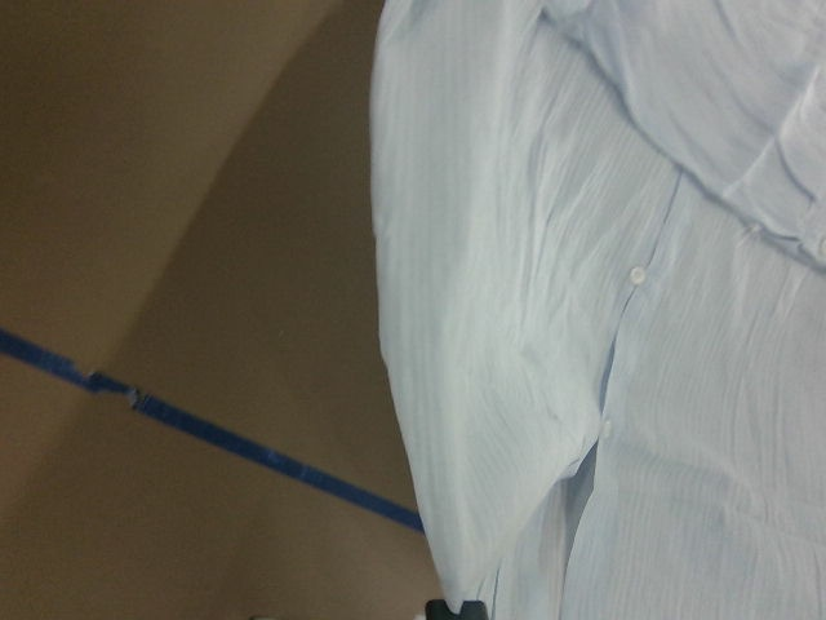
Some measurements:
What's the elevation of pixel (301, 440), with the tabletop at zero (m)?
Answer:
0.000
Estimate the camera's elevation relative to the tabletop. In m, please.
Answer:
0.339
